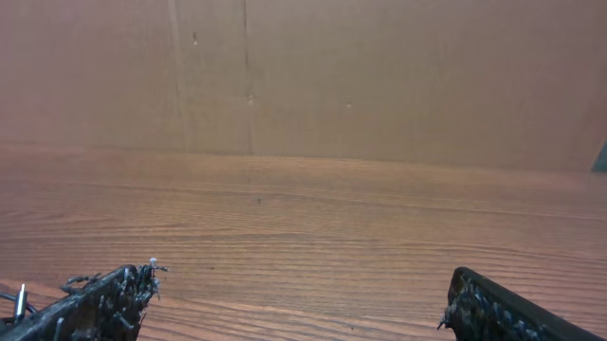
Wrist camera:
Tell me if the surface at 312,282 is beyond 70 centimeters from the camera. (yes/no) no
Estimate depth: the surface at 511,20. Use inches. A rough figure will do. 20 inches
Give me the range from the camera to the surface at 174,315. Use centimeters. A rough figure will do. 29 centimeters
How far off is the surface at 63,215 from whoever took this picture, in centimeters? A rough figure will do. 45 centimeters
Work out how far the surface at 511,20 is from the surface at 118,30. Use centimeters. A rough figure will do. 70 centimeters
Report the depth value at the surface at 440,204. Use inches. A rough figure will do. 19 inches
